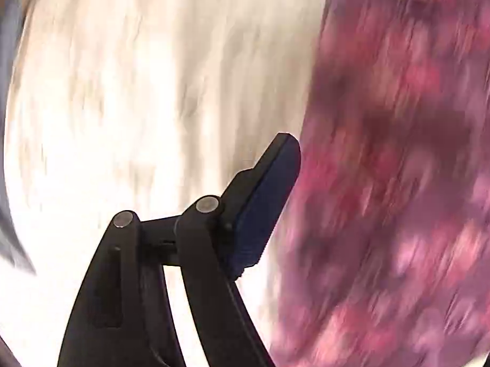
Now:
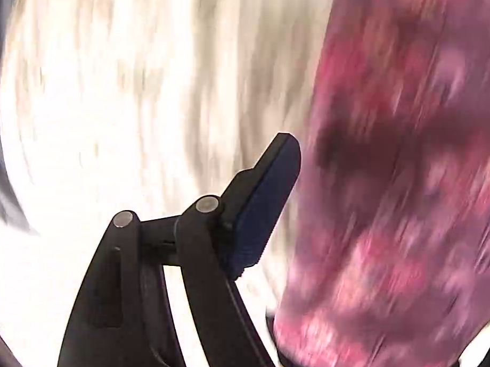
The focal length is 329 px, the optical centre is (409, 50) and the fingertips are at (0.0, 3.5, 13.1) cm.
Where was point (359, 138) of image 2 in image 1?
[331, 234]
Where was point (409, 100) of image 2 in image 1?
[379, 198]
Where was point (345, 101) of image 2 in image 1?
[316, 208]
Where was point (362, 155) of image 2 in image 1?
[335, 247]
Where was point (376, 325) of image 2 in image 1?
out of view
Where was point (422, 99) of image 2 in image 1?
[391, 195]
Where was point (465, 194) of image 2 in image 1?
[433, 272]
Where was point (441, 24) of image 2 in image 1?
[413, 121]
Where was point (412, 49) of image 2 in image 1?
[383, 151]
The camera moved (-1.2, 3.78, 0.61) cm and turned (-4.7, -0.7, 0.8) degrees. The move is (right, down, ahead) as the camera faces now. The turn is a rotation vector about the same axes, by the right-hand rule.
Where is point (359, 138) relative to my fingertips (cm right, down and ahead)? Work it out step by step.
Match in image 1: (331, 234)
Lens distortion: too large to triangulate
Depth by eye: about 13.8 cm
Right of the camera = (x - centre x) * depth / focal length = (359 - 409) * 13.8 / 329 = -2.1 cm
Down from the camera = (y - centre y) * depth / focal length = (138 - 50) * 13.8 / 329 = 3.7 cm
Offset = (right, down, depth) - fingertips = (-2.1, 3.7, 13.8) - (0.0, 3.5, 13.1) = (-2.1, 0.2, 0.7) cm
Between the fingers? maybe
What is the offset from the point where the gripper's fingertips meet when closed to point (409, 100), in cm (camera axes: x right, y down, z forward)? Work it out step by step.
Match in image 1: (379, 198)
Lens distortion: too large to triangulate
Depth by eye: about 15.2 cm
Right of the camera = (x - centre x) * depth / focal length = (409 - 409) * 15.2 / 329 = 0.0 cm
Down from the camera = (y - centre y) * depth / focal length = (100 - 50) * 15.2 / 329 = 2.3 cm
Offset = (right, down, depth) - fingertips = (0.0, 2.3, 15.2) - (0.0, 3.5, 13.1) = (0.0, -1.2, 2.1) cm
Between the fingers? no
